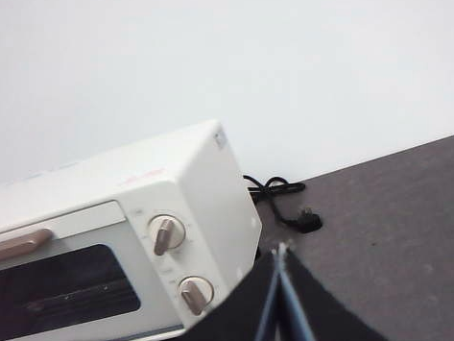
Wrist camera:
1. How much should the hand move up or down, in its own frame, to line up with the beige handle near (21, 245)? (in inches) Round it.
Down 5 inches.
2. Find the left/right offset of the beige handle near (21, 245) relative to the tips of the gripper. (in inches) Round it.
Left 10 inches.
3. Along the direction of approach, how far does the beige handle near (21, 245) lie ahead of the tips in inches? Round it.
10 inches.
